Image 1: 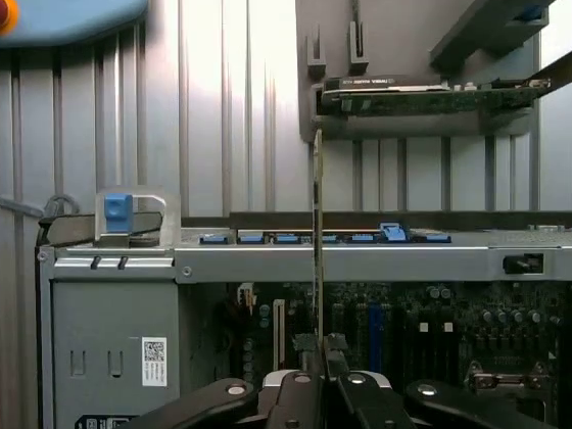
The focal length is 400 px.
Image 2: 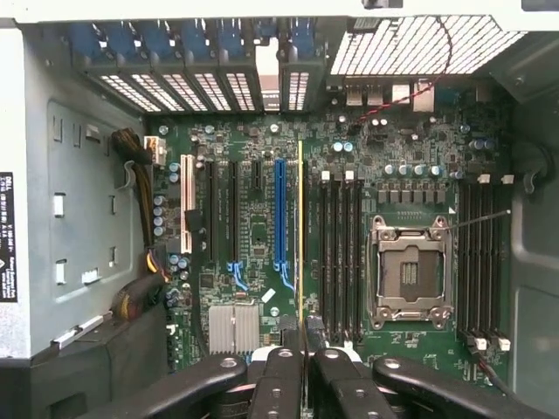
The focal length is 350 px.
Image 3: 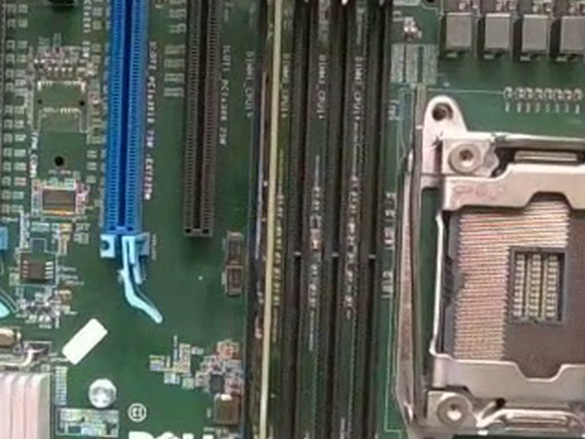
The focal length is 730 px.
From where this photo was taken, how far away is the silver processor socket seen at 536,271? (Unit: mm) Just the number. 210
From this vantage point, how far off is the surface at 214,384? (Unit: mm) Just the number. 205
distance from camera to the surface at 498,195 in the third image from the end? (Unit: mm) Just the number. 356
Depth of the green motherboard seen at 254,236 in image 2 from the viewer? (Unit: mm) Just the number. 312
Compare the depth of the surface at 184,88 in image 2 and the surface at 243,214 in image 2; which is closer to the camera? surface at 184,88 in image 2
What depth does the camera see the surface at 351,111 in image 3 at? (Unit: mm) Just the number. 205
